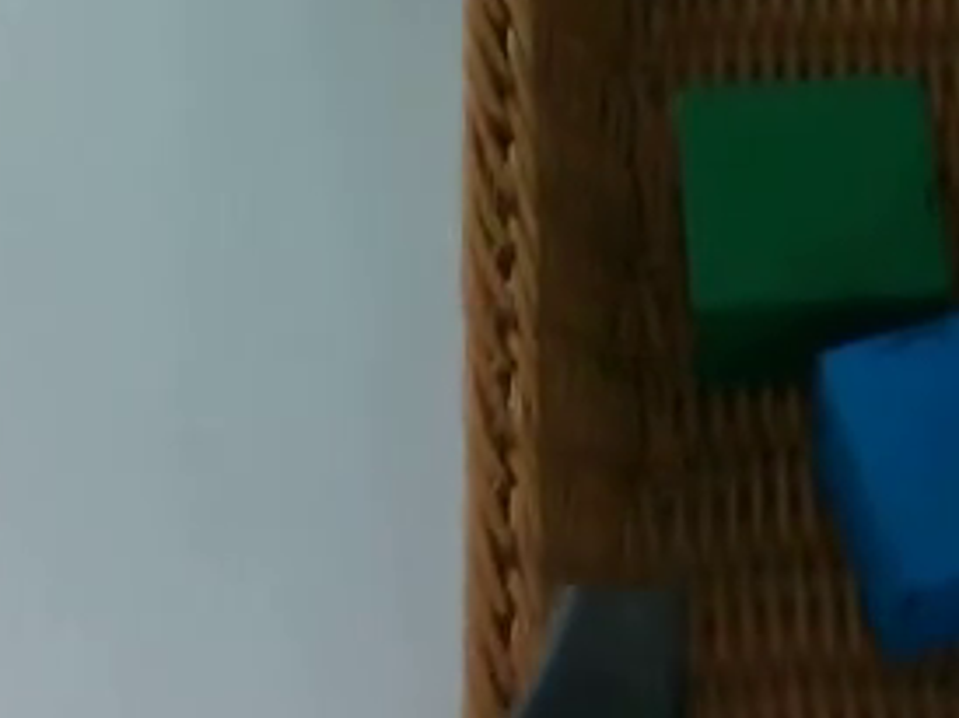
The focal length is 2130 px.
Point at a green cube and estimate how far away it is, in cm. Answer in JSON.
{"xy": [806, 176], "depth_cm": 41.7}
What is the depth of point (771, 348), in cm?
42.8
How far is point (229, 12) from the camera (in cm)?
50.8
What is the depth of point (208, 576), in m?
0.451
